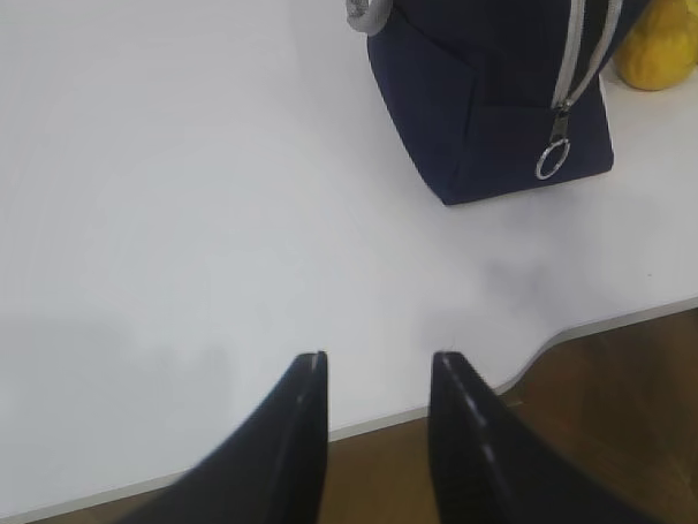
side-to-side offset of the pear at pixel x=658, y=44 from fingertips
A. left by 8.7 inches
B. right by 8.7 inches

B.

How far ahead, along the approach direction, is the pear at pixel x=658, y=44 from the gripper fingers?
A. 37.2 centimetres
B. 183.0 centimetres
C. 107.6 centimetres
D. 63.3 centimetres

A.

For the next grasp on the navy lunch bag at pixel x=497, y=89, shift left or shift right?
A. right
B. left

A.

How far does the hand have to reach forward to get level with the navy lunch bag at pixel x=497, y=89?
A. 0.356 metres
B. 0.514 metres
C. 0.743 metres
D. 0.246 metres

D.

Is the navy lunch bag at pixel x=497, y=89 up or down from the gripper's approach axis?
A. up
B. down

A.

